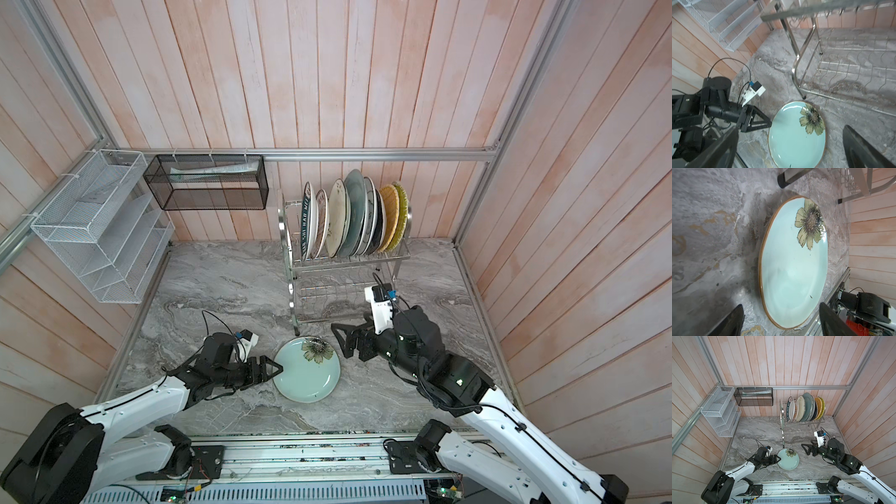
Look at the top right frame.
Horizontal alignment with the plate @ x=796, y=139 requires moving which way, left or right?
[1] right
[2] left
1
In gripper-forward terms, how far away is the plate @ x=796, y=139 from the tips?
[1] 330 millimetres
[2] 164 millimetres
2
